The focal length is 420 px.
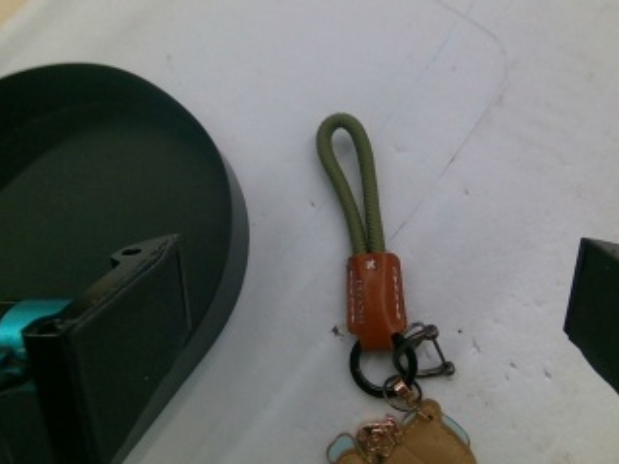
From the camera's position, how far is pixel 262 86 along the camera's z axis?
0.701 ft

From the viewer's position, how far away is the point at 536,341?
170mm

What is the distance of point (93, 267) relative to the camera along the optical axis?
0.198 meters

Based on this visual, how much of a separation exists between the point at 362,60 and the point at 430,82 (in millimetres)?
36

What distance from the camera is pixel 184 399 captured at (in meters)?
0.179

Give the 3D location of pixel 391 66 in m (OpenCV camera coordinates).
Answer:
(0.042, -0.084, 0.209)

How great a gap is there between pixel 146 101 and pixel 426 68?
0.138 meters

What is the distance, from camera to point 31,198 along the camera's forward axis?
210mm

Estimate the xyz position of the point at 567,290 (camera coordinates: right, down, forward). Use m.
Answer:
(0.112, 0.025, 0.174)

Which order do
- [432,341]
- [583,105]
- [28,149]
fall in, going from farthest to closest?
[28,149]
[583,105]
[432,341]

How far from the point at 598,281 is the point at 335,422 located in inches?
4.80

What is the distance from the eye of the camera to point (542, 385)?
166 mm

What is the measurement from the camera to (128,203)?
0.204m

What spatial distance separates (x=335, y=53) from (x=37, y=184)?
16.1 cm

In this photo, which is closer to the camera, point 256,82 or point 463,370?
point 463,370

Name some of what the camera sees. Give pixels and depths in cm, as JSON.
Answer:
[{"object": "keychain", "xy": [374, 290], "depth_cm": 16.9}]

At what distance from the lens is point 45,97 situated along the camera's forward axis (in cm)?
20.7

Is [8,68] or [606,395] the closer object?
[606,395]
